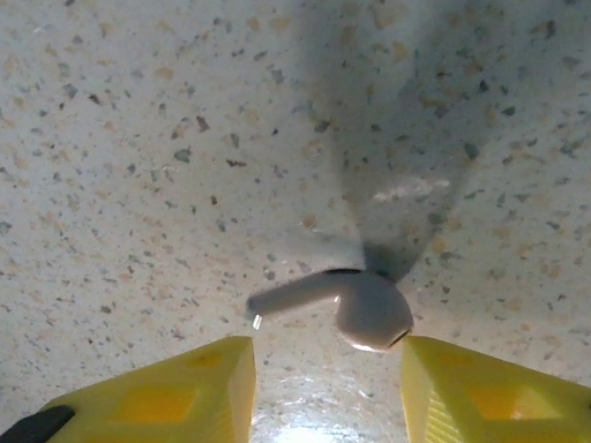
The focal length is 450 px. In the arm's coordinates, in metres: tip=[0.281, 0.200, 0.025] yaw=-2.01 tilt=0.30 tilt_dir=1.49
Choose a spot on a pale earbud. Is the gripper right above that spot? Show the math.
Pale earbud: pixel (373, 312)
Spot straight below the gripper: (334, 335)
Error right in the picture: about 0.007 m
Error up in the picture: about 0.008 m
Picture right, in the arm's axes = (cos(yaw), sin(yaw)) = (cos(-2.01), sin(-2.01)) = (-0.425, -0.905)
Picture up, in the arm's axes = (-sin(yaw), cos(yaw)) = (0.905, -0.425)
Move = error right * picture right + error up * picture up = 0.007 * (-0.425, -0.905) + 0.008 * (0.905, -0.425) = (0.004, -0.010) m
New position = tip + move = (0.281, 0.200) + (0.004, -0.010) = (0.285, 0.190) m
Length of the move = sqrt(0.004^2 + (-0.010)^2) = 0.011 m
Lined up (within 0.02 m)? 0.011 < 0.02, so yes
